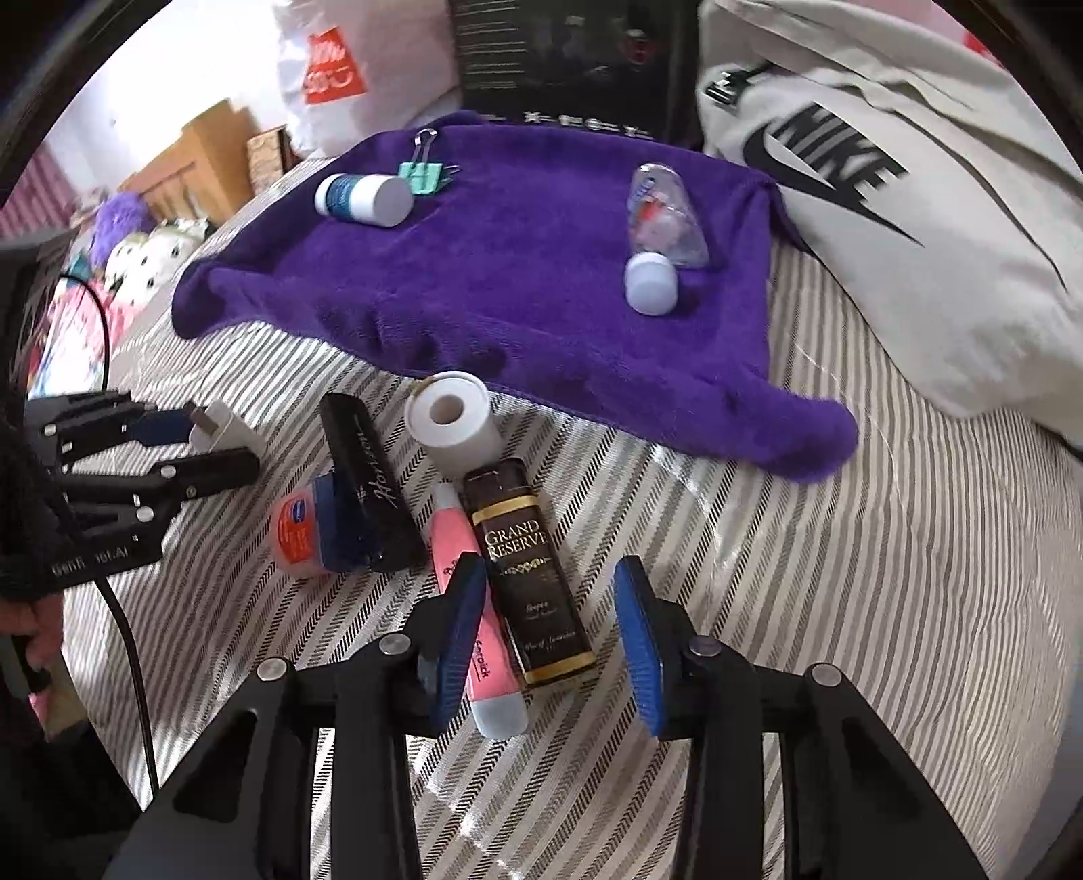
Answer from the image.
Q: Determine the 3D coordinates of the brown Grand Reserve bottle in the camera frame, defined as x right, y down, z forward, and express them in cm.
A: -0.6, 4.3, 12.4
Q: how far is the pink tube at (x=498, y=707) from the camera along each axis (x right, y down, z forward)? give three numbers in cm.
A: -1.6, 7.3, 10.7
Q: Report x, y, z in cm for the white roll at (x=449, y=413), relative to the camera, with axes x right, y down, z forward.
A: -3.5, -1.6, 13.8
